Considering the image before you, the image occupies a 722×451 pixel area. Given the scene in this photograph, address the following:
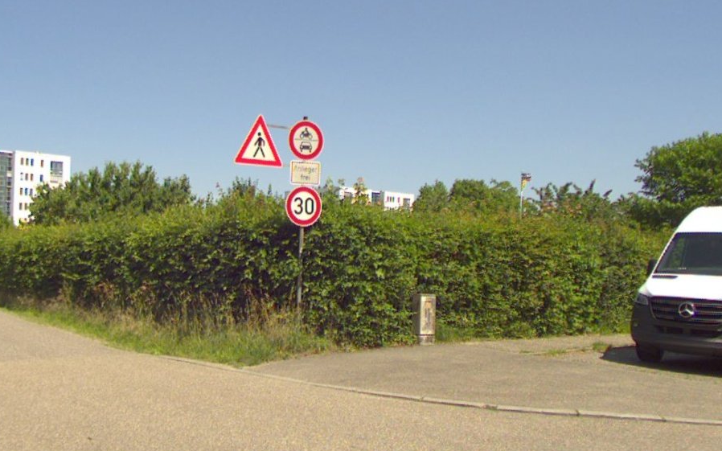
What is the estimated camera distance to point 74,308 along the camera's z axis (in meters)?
17.7

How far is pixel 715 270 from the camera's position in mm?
13445

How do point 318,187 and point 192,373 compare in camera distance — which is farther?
point 318,187

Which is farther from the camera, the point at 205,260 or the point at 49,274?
the point at 49,274

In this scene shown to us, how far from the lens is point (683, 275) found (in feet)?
44.1

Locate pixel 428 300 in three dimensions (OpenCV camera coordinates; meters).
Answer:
(1.09, 1.21, 13.95)

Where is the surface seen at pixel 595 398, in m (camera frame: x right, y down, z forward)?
(2.43, 1.78, 9.13)

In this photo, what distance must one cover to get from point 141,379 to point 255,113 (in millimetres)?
6426

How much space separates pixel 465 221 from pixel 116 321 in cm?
693

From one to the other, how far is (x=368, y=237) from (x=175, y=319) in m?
3.52

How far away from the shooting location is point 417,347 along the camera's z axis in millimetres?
12680

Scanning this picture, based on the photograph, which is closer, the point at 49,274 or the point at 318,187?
the point at 318,187

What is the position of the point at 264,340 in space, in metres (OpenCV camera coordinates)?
(-1.39, 1.60, 11.48)

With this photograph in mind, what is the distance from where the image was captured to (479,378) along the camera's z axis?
10043 mm

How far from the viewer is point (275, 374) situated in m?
9.75

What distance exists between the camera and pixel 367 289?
12.9m

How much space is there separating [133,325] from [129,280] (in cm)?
163

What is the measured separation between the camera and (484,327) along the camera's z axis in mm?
15516

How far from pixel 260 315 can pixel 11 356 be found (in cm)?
390

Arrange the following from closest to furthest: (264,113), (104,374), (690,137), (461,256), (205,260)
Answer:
(104,374) → (264,113) → (205,260) → (461,256) → (690,137)

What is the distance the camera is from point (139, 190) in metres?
27.4

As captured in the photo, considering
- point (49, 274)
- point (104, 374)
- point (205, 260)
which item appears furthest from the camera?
point (49, 274)

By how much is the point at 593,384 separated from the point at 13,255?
18808 mm
